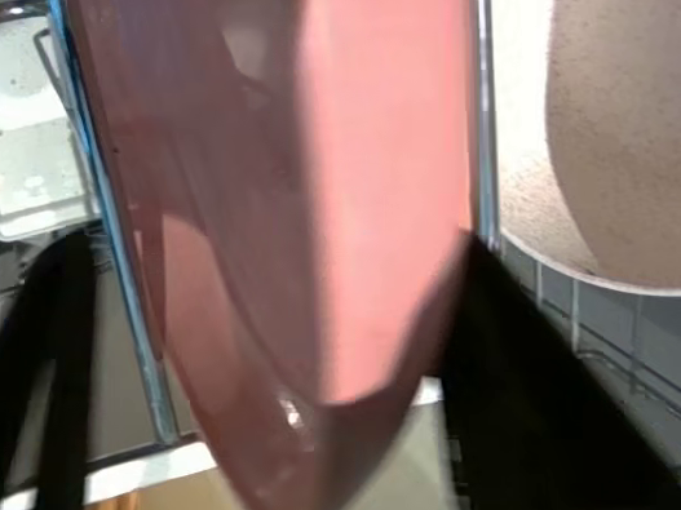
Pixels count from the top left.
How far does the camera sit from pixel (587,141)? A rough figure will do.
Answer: 10 in
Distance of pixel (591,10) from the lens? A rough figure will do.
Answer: 9 in
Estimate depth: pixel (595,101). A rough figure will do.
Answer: 10 in
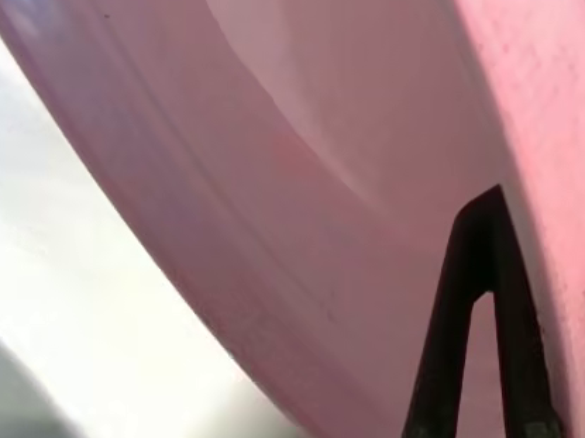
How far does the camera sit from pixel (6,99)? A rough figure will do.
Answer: 17 in
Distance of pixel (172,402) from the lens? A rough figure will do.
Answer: 14 in
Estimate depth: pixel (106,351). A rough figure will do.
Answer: 14 in
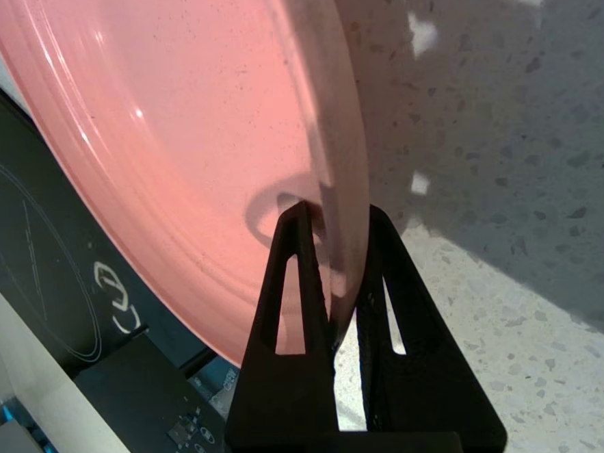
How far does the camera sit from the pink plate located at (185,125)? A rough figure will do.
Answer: 7 in
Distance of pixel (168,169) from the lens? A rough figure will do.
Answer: 8 in
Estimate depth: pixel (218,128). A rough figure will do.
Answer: 7 in
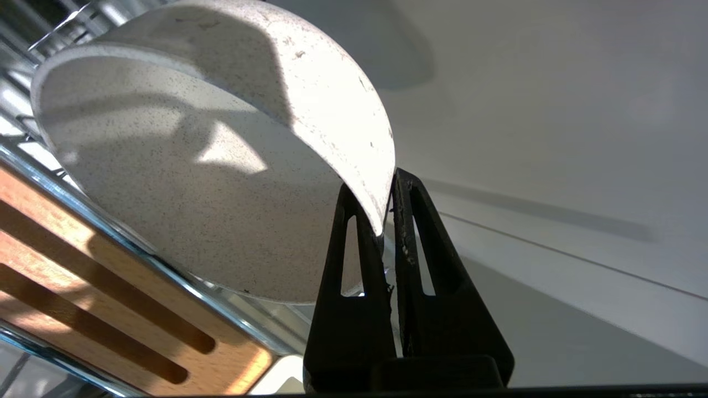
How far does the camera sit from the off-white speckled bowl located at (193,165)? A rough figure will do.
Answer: 7 in
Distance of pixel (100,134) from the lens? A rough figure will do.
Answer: 6 in
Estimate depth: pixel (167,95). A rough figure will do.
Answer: 6 in
